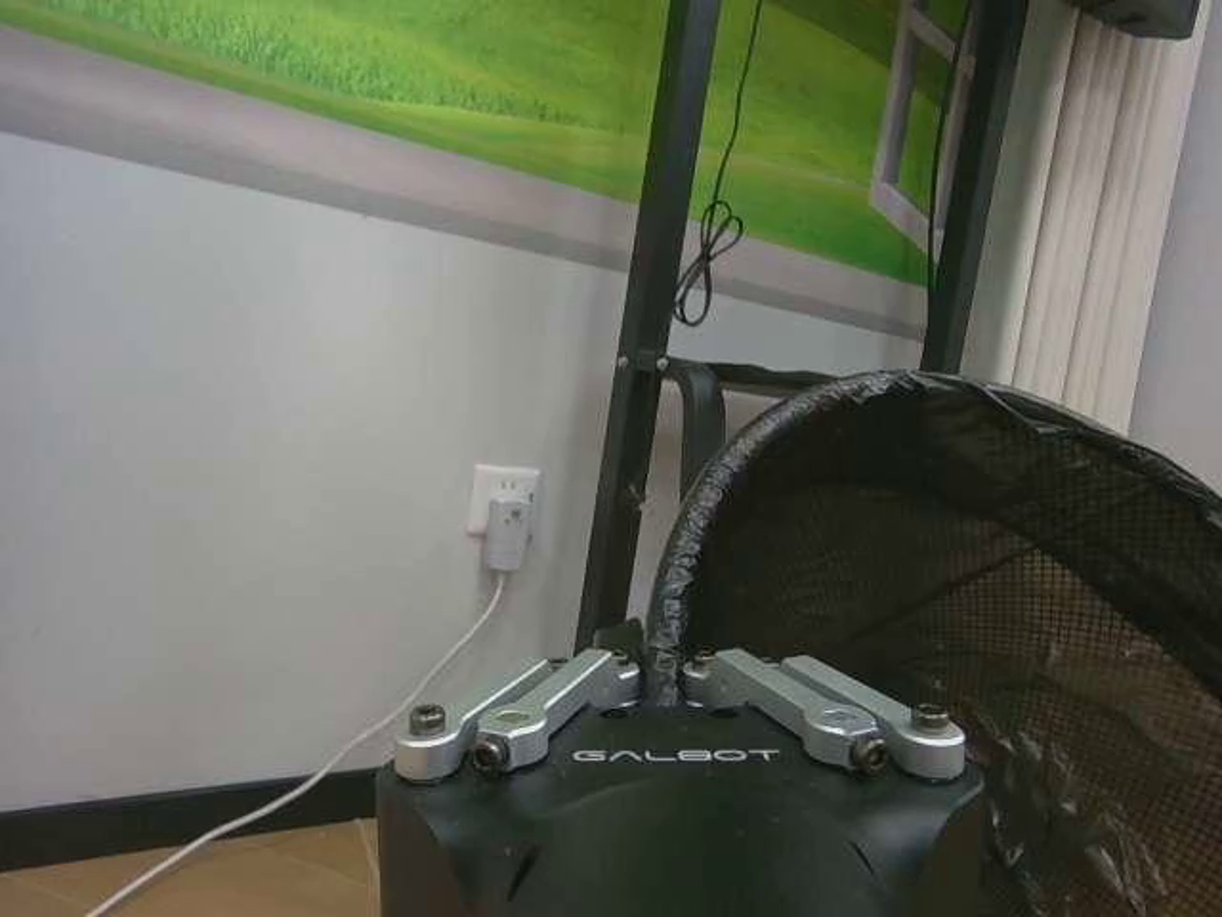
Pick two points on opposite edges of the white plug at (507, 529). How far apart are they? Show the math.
Physical span ~ 8.6 cm
Opposite edges: (503, 569), (512, 497)
Span in the image = sqrt((512 - 503)**2 + (569 - 497)**2) = 73 px
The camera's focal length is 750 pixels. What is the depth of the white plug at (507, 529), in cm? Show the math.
Distance = focal length * physical span / span in the image = 750 * 8.6 / 73 = 88.4 cm
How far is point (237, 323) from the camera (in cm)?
74.7
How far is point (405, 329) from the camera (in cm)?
82.6
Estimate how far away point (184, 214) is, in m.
0.710
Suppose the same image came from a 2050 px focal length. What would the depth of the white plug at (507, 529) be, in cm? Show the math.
Distance = focal length * physical span / span in the image = 2050 * 8.6 / 73 = 241.5 cm
